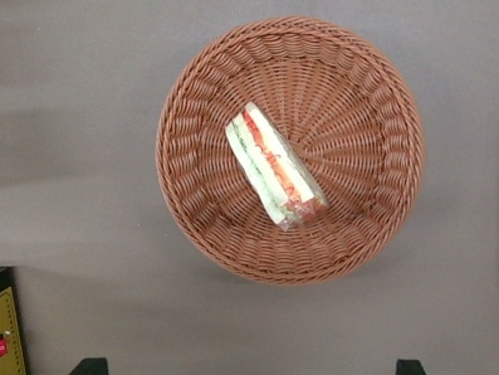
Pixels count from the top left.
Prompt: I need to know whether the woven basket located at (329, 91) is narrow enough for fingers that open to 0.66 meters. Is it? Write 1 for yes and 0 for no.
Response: 1

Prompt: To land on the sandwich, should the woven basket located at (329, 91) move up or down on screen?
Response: down

